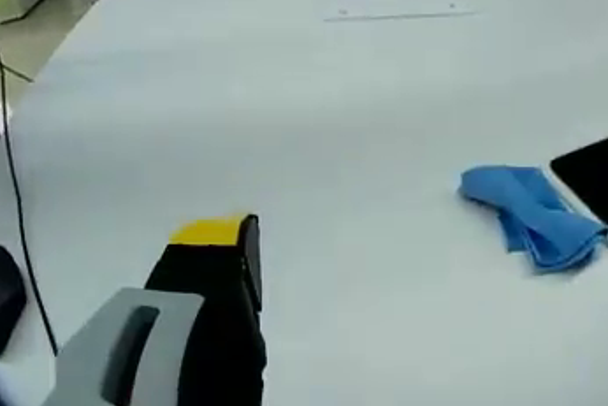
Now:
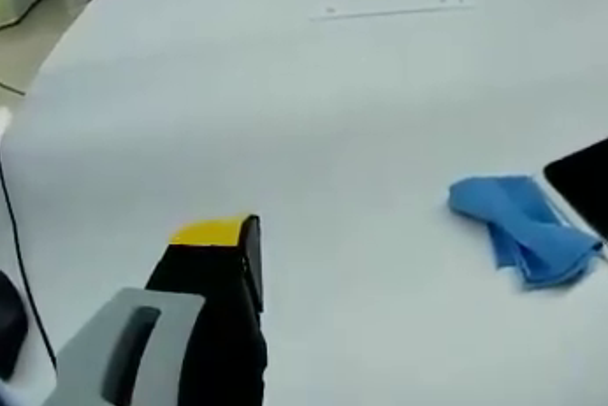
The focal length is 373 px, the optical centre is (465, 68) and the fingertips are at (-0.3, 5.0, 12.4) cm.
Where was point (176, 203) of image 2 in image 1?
[179, 191]
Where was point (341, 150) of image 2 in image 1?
[350, 142]
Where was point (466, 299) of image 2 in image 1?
[473, 288]
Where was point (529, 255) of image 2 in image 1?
[538, 239]
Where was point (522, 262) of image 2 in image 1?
[532, 246]
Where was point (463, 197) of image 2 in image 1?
[474, 184]
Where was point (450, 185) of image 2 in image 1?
[462, 173]
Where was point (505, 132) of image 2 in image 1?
[509, 129]
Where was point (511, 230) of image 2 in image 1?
[521, 215]
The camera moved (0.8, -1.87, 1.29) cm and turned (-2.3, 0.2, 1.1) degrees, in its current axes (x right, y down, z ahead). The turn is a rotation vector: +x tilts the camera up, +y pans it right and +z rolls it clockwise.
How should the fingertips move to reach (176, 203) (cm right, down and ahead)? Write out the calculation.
In image 1: (179, 191)
Lens distortion: too large to triangulate
Depth by eye ≈ 22.5 cm
Right of the camera ≈ -24.0 cm
Down from the camera ≈ 11.2 cm
Offset = (right, down, depth) − fingertips = (-24.0, 11.2, 22.5) − (-0.3, 5.0, 12.4) = (-23.7, 6.2, 10.1) cm
Would closing now pinch that exact spot? no
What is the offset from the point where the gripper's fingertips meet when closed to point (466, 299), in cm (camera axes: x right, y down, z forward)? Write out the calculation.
In image 1: (473, 288)
Lens distortion: too large to triangulate
Depth by eye ≈ 21.6 cm
Right of the camera ≈ 0.1 cm
Down from the camera ≈ 15.6 cm
Offset = (right, down, depth) − fingertips = (0.1, 15.6, 21.6) − (-0.3, 5.0, 12.4) = (0.4, 10.6, 9.2) cm
Would closing now pinch that exact spot? no
